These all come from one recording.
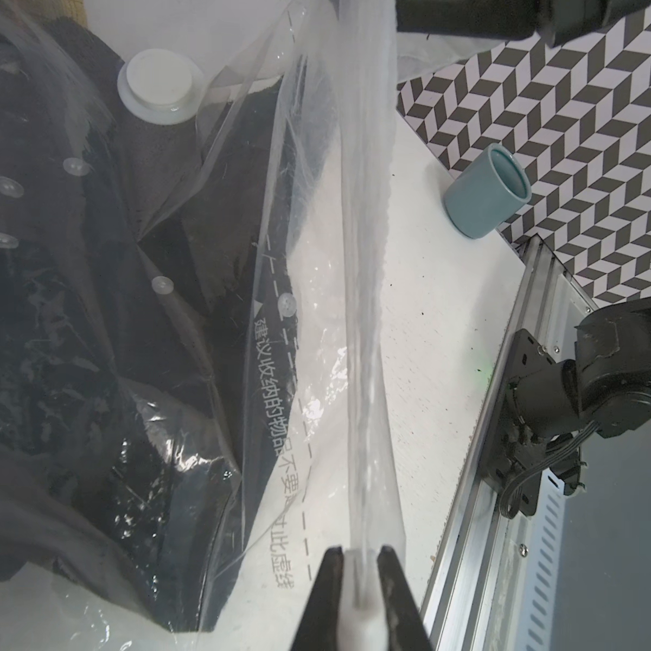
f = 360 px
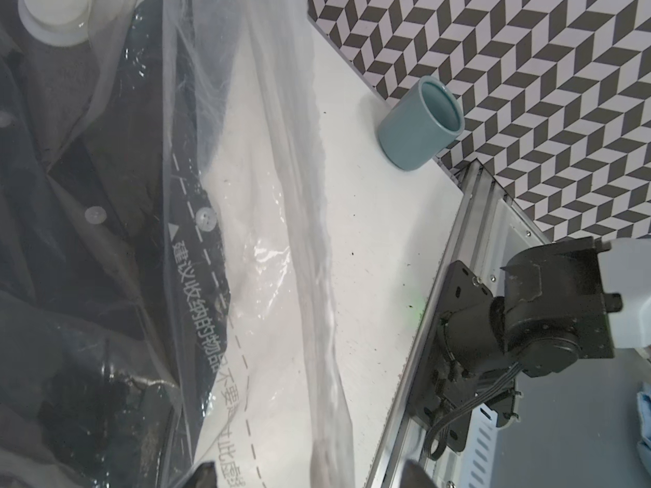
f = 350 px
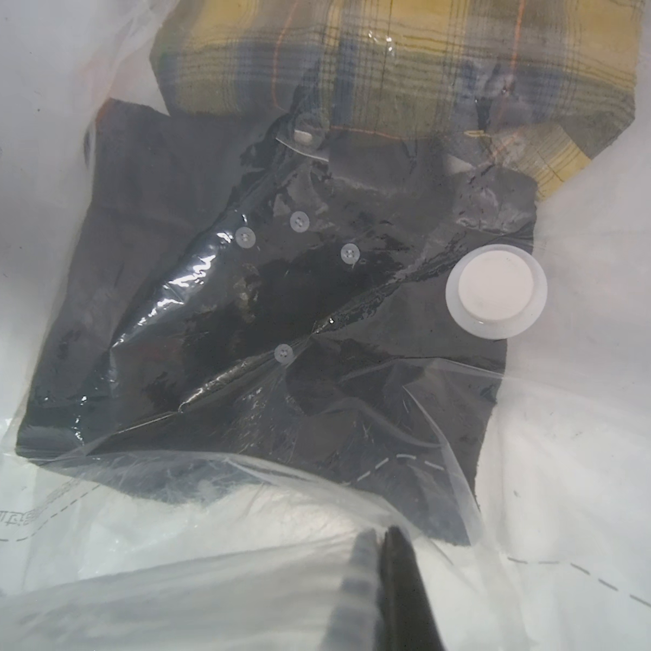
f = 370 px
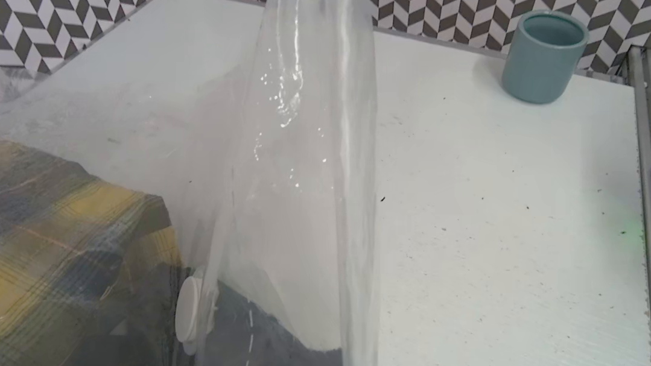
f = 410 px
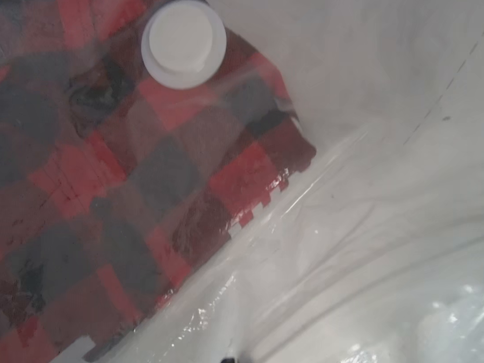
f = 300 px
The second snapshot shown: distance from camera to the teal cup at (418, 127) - 39.5 cm.
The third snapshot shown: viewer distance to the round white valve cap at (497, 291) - 20.1 cm.
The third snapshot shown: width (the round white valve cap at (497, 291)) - 5.8 cm.
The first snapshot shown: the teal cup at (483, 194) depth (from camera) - 41.5 cm.
